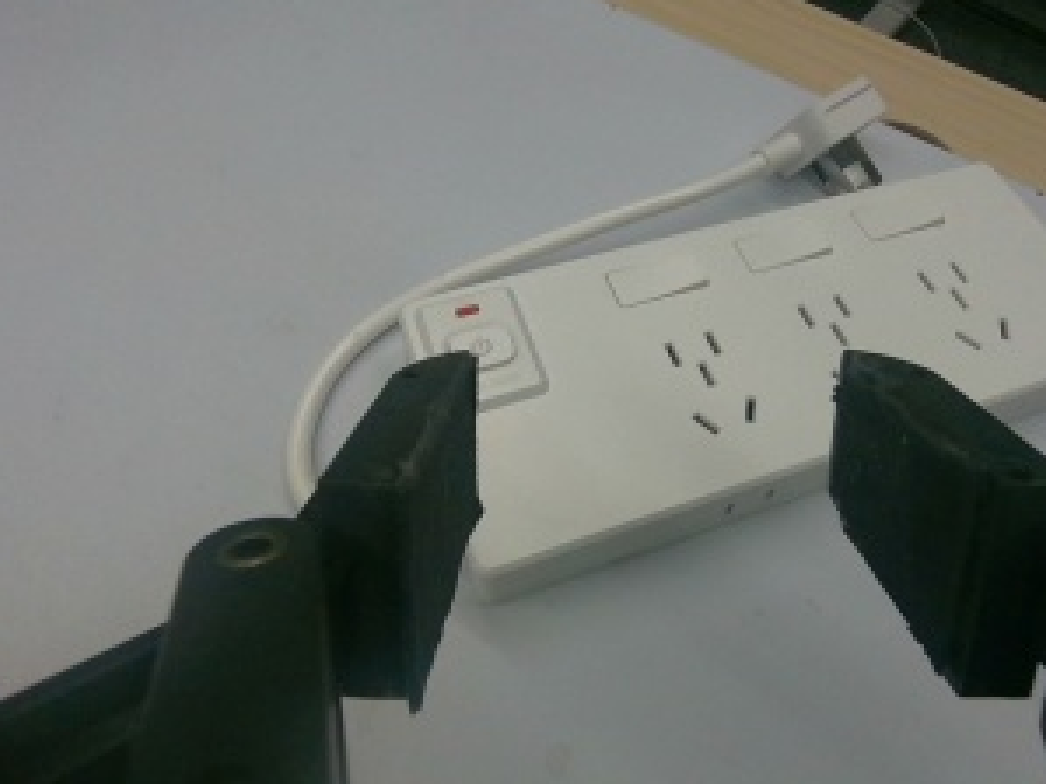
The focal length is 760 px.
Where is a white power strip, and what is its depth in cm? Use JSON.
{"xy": [655, 348], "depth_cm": 21.6}
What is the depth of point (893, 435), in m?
0.085
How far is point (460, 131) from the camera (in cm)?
29.7
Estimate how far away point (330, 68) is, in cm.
31.3
